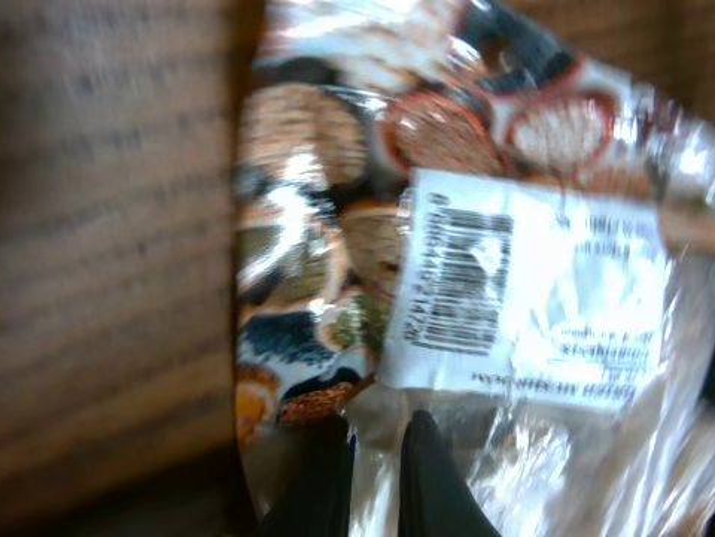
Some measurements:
[request] From this vantage point, how far off is the spot at pixel column 385, row 46?
[a] 17.0 centimeters
[b] 36.5 centimeters
[c] 7.9 centimeters
[reply] [c]
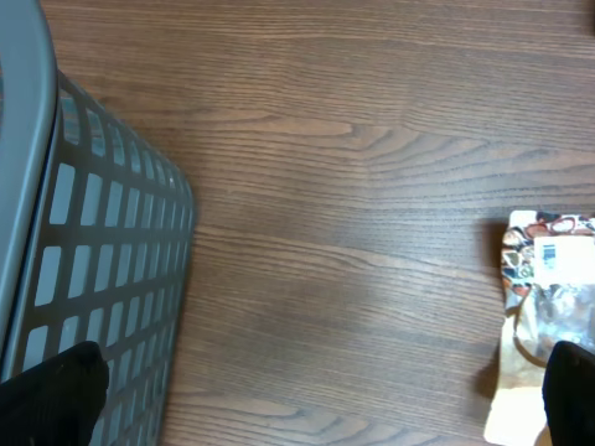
[request] From this vantage point, how far off is the spot at pixel column 362, row 373?
[a] 92.0 centimeters
[b] 141.8 centimeters
[c] 38.7 centimeters
[d] 59.7 centimeters
[reply] [c]
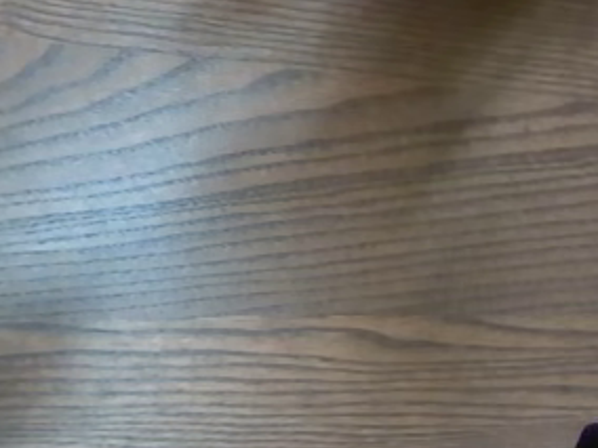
[request] From this vantage point, how far off is the spot at pixel column 361, row 245?
[a] 35.0 centimeters
[b] 74.1 centimeters
[reply] [a]
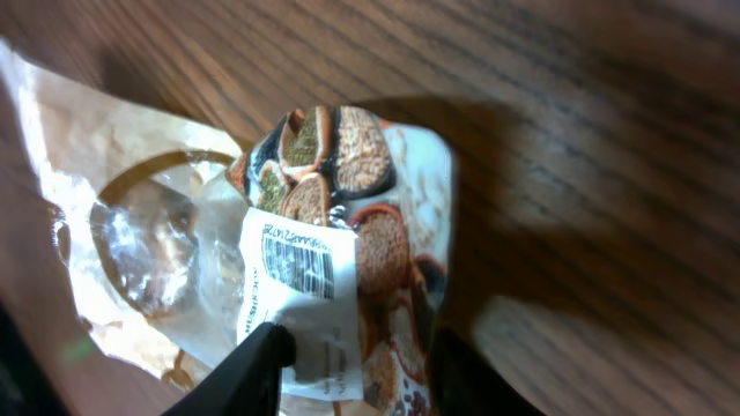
[request] From this vantage point, how far off is the spot at pixel column 697, row 90?
[a] 14.4 centimeters
[b] 8.0 centimeters
[c] 47.3 centimeters
[d] 26.1 centimeters
[reply] [b]
